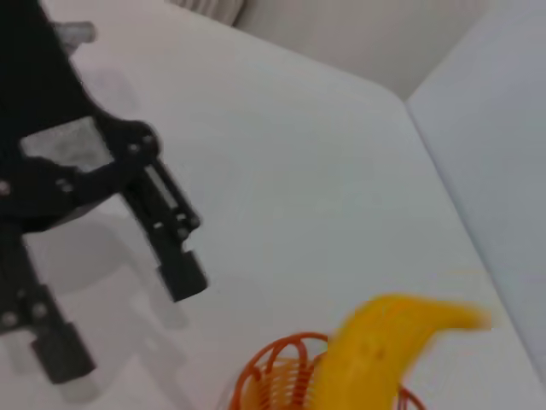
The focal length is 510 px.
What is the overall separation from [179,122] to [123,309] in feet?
0.531

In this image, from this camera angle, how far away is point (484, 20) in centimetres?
56.2

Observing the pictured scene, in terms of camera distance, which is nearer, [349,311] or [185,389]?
[185,389]

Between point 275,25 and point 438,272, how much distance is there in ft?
2.866

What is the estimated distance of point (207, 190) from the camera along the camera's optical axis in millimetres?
351

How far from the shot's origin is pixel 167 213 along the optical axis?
21.1 cm

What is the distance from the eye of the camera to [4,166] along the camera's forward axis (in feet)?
0.528

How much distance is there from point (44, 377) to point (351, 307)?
0.193 metres

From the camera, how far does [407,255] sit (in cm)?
41.4

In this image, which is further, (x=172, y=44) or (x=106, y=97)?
(x=172, y=44)

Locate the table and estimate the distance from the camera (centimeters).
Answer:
(299, 171), 41.6 centimeters

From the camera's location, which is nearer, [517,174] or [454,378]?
[454,378]

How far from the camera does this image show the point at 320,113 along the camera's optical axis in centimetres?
48.9

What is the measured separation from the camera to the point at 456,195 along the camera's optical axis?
20.83 inches

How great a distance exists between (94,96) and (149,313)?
0.543 feet

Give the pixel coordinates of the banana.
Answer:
[384, 350]

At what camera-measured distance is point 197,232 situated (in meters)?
0.323

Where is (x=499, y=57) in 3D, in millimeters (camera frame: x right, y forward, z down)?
(224, 529, -151)

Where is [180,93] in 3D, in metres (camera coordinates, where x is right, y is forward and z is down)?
(-0.076, 0.404, -0.088)
